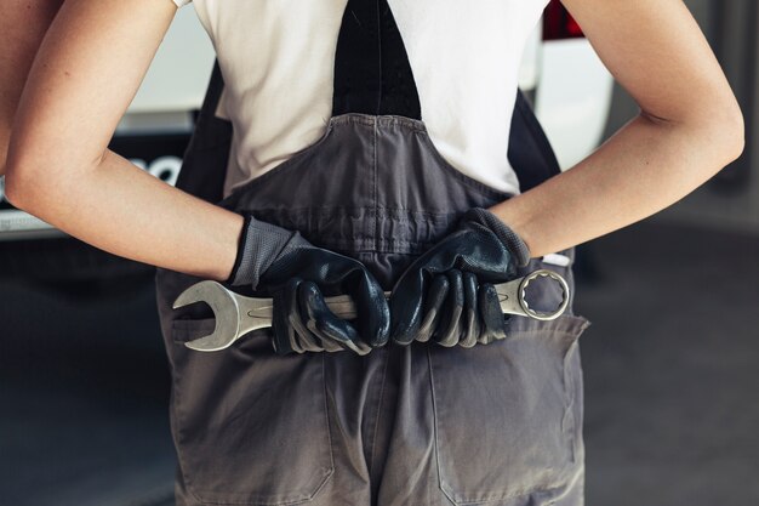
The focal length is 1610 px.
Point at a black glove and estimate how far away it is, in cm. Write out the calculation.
Location: (306, 289)
Edges: (240, 240), (383, 345)
Apparent size = sqrt((383 - 240)^2 + (345 - 240)^2) = 177 px
True size: about 16.3 cm
Depth = focal length * true size / apparent size = 1610 * 16.3 / 177 = 148.3 cm
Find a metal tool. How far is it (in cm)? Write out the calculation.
Location: (341, 306)
Edges: (173, 306), (566, 295)
Apparent size = sqrt((566 - 173)^2 + (306 - 295)^2) = 393 px
True size: about 36.7 cm
Depth = focal length * true size / apparent size = 1610 * 36.7 / 393 = 150.3 cm
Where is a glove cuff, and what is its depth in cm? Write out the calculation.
Location: (260, 250)
Edges: (228, 284), (281, 227)
Apparent size = sqrt((281 - 228)^2 + (284 - 227)^2) = 78 px
True size: about 7.3 cm
Depth = focal length * true size / apparent size = 1610 * 7.3 / 78 = 150.7 cm
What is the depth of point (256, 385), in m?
1.523
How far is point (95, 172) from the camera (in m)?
1.419
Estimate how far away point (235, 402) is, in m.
1.526
